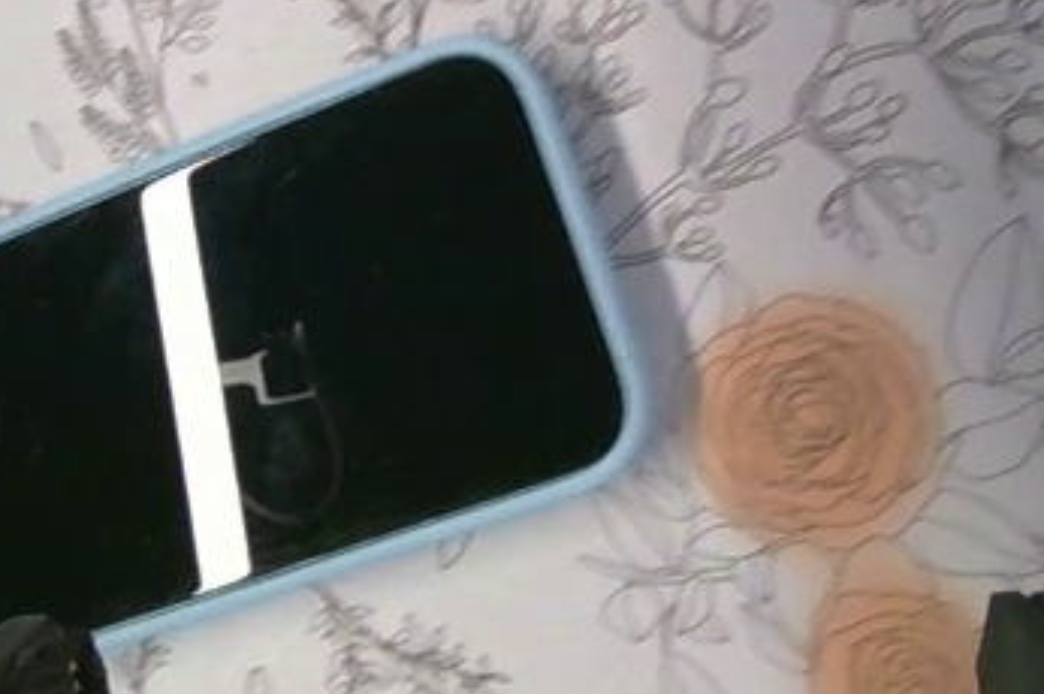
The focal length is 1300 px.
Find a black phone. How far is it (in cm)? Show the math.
Location: (276, 354)
Edges: (134, 172), (279, 578)
Apparent size = √((279 − 134)² + (578 − 172)²) = 431 px
Real size ≈ 7.3 cm
Distance from the camera = focal length × real size ÷ apparent size = 1300 × 7.3 ÷ 431 = 22.0 cm
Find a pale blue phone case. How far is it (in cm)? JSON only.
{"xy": [463, 46], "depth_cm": 20.9}
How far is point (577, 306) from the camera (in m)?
0.202
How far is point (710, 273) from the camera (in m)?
0.209
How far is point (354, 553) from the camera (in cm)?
20.8
